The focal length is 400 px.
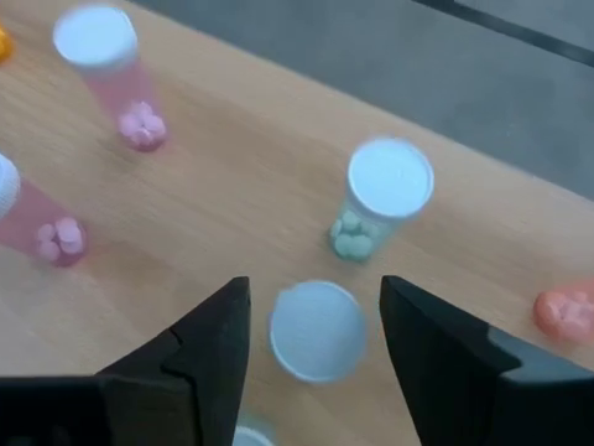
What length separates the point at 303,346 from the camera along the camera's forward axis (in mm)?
104

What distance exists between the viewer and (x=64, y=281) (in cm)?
16.4

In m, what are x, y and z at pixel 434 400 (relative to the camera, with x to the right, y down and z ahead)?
(0.026, 0.034, 0.077)

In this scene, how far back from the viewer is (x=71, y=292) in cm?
16.3

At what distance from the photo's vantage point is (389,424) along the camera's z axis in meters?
0.15

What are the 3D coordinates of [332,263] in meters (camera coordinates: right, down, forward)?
(0.015, 0.017, 0.174)

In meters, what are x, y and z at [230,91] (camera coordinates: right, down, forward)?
(-0.033, -0.066, 0.200)

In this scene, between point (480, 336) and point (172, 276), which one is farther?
point (172, 276)

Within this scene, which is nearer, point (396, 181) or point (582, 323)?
point (396, 181)

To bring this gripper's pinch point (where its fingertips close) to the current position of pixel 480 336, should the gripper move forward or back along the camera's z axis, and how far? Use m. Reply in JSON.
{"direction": "back", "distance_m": 0.038}

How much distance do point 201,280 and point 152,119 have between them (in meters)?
0.08

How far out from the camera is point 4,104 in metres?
0.19

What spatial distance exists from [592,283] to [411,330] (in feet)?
0.34

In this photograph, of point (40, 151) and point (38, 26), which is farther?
point (38, 26)

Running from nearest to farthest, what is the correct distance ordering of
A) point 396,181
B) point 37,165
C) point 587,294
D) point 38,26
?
point 396,181 → point 587,294 → point 37,165 → point 38,26

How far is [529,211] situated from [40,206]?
0.664 ft

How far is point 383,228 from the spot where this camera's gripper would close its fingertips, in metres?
0.04

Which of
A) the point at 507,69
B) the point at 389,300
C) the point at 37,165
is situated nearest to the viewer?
the point at 389,300

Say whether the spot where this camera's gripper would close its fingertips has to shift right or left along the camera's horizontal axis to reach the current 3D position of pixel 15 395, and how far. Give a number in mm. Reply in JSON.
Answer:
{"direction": "left", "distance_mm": 32}

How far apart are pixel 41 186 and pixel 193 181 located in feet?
0.23

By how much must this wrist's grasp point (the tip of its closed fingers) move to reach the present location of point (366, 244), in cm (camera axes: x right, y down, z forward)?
(2.2, -1.0, 6.2)

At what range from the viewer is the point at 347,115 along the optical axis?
0.651ft

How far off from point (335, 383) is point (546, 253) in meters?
0.11

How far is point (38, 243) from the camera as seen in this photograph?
0.15 m

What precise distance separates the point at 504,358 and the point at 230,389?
5.1cm

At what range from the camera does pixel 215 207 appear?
0.18 metres

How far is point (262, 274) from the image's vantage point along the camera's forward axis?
17.1 cm
